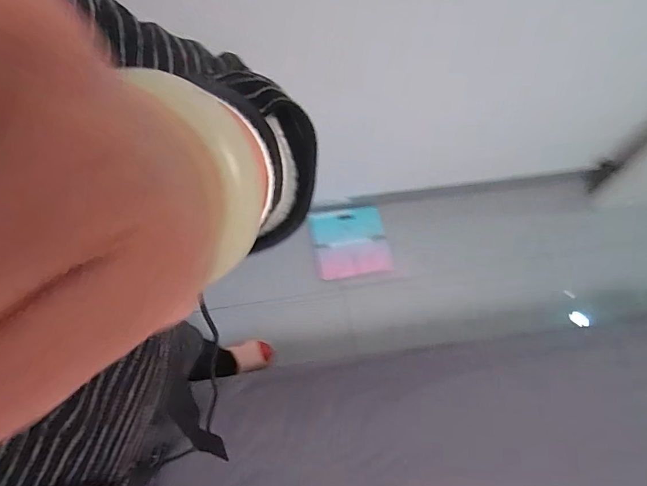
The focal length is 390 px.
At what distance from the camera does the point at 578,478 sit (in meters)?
0.650

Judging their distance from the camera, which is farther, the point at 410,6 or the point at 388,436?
the point at 410,6

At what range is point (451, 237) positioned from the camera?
4.666ft

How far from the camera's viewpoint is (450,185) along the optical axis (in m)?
1.404

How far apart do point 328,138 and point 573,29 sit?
0.655m

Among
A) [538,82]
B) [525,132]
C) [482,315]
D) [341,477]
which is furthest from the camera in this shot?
[482,315]

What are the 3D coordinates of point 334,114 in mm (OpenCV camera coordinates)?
(35, -362, 1101)

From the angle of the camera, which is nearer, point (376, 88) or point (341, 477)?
point (341, 477)

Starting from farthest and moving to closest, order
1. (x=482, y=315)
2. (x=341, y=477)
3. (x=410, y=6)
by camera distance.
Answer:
(x=482, y=315) > (x=410, y=6) > (x=341, y=477)

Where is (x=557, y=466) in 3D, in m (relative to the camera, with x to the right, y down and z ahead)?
(0.415, 0.395, 0.666)

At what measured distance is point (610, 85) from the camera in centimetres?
97.4

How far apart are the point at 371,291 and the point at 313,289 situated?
0.193 metres

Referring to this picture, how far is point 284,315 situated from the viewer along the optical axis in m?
1.272

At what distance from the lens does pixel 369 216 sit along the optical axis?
55.16 inches

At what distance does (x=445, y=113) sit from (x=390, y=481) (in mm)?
917

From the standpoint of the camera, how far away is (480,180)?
135.5cm

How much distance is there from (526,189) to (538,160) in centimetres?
27.4

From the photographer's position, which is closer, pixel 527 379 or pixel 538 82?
pixel 527 379

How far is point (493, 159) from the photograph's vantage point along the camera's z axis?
49.25 inches

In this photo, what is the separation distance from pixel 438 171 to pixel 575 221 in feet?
2.046

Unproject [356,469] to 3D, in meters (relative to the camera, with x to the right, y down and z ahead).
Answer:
(0.056, 0.374, 0.646)

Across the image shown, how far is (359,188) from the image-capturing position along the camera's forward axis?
136.0 centimetres

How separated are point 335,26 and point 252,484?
2.811 ft
